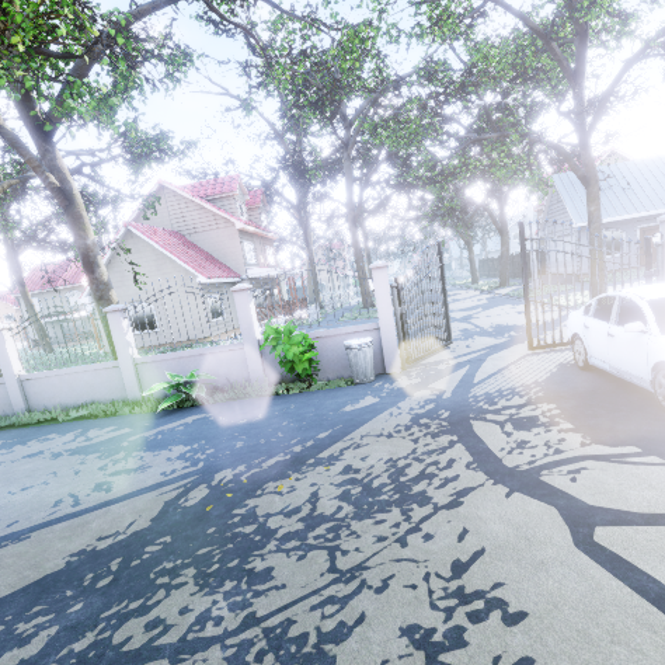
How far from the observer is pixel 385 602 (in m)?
3.04

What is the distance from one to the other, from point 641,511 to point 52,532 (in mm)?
6077

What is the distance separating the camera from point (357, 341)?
9865 millimetres

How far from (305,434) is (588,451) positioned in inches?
158

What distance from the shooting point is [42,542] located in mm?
4848

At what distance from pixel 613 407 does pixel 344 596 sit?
4.88 metres

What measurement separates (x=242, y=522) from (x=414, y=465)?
6.90 feet

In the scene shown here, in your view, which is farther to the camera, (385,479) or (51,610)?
(385,479)

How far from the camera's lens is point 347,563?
11.7 feet

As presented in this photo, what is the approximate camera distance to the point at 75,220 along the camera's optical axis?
12215mm

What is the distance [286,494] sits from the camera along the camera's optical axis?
16.5 feet

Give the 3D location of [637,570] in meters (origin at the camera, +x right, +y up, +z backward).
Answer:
(2.13, -1.67, -2.94)

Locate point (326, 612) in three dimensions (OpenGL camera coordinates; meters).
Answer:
(-0.05, -2.01, -3.04)

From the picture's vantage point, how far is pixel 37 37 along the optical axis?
46.3 feet

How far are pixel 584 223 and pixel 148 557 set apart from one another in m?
28.1

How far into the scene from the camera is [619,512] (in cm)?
364

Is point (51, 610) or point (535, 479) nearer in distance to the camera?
point (51, 610)

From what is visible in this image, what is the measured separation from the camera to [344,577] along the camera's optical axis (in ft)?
11.1

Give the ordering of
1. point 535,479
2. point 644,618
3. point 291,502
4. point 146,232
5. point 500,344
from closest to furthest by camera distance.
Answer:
point 644,618 < point 535,479 < point 291,502 < point 500,344 < point 146,232

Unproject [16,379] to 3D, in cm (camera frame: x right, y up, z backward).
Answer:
(-826, -128, -1185)

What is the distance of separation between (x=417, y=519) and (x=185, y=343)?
21559 mm

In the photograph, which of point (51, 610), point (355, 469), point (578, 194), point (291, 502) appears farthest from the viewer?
point (578, 194)

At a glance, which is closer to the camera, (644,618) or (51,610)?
(644,618)
